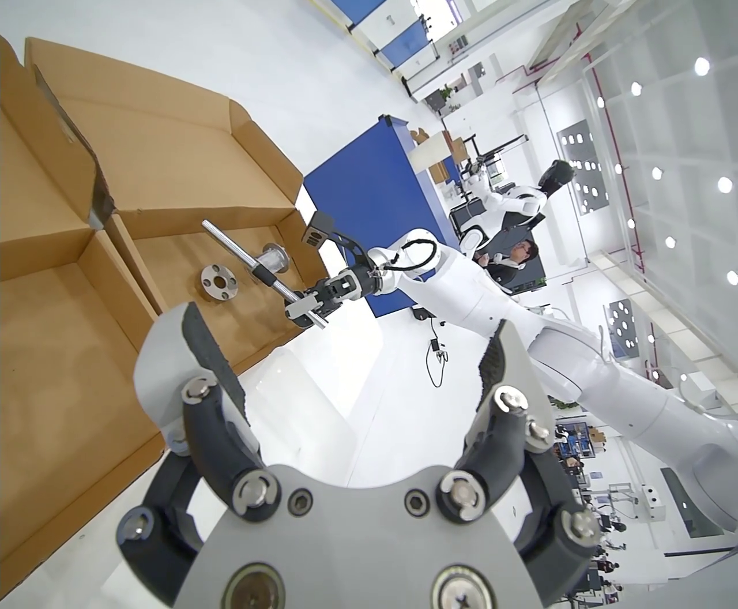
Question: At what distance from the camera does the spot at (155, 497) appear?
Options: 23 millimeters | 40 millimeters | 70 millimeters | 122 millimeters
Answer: 70 millimeters

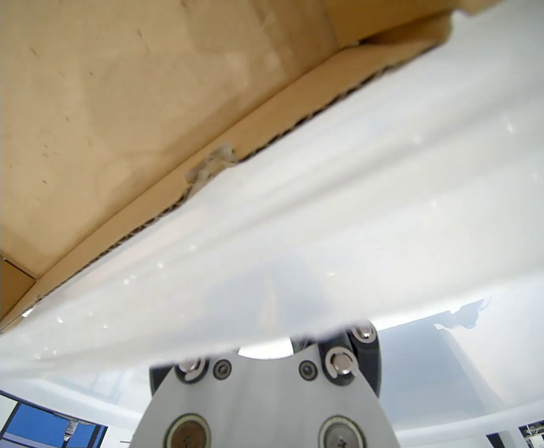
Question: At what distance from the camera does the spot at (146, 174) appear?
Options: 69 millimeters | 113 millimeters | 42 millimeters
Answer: 113 millimeters

